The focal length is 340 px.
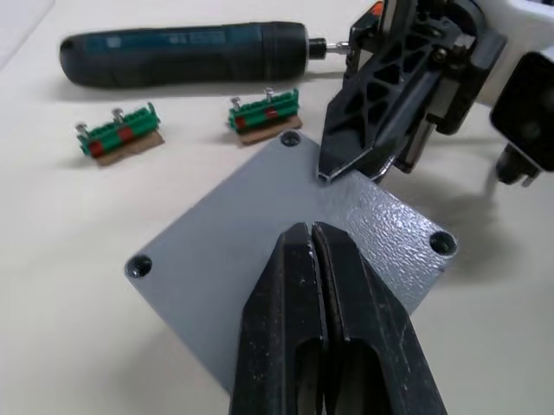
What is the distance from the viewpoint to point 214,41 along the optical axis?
0.750 ft

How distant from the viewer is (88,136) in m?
0.20

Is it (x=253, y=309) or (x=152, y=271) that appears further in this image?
(x=152, y=271)

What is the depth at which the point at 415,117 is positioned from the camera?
12.5cm

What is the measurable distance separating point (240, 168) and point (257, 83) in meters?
0.15

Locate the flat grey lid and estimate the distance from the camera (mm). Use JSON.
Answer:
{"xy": [217, 258], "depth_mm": 100}

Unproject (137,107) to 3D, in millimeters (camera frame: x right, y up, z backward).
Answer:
(-99, 69, -238)

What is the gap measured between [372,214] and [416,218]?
1.3 cm

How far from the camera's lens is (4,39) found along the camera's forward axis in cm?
29.1

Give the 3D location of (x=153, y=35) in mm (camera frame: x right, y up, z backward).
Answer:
(-85, 117, -229)

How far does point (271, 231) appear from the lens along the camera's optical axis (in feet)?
0.36

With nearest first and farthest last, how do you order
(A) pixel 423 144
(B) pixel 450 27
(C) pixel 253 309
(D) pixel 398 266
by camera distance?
(C) pixel 253 309, (D) pixel 398 266, (B) pixel 450 27, (A) pixel 423 144

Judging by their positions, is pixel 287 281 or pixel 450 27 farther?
pixel 450 27

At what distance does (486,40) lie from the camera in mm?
127

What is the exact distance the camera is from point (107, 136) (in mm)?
201

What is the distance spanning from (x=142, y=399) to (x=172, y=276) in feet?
0.22

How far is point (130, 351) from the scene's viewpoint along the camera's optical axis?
14.1 cm

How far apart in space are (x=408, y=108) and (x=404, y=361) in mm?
91
